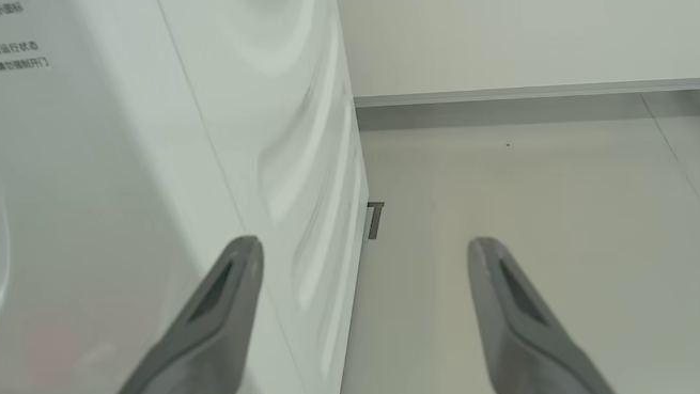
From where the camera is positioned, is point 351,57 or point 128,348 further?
point 351,57

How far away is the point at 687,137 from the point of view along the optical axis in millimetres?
783

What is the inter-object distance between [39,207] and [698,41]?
2.702ft

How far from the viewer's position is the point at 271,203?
34.7 cm

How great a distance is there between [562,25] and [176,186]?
67.2 cm

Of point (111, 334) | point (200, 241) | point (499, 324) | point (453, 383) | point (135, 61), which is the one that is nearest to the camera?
point (499, 324)

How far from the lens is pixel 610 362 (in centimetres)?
50.3

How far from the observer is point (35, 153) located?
8.22 inches

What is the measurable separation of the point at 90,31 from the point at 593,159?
28.99 inches

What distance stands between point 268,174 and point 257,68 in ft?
0.216

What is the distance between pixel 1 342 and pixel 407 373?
36.5 cm

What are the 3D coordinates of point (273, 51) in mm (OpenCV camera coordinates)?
(-55, -100, 368)

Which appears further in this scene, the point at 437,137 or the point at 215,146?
the point at 437,137

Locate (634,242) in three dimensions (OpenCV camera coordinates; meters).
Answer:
(0.338, 0.054, 0.630)

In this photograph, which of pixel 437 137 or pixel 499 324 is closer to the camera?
pixel 499 324

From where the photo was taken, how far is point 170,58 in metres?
0.230

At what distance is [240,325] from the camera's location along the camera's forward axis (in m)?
0.089

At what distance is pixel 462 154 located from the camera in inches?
33.25

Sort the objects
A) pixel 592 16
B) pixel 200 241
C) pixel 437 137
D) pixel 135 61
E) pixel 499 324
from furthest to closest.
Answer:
pixel 437 137 > pixel 592 16 > pixel 200 241 > pixel 135 61 > pixel 499 324

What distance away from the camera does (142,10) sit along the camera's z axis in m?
0.211

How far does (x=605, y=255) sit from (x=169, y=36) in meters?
0.560

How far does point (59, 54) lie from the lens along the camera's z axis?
18.4 centimetres

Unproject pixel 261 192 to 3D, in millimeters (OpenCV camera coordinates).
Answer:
(-57, -4, 326)
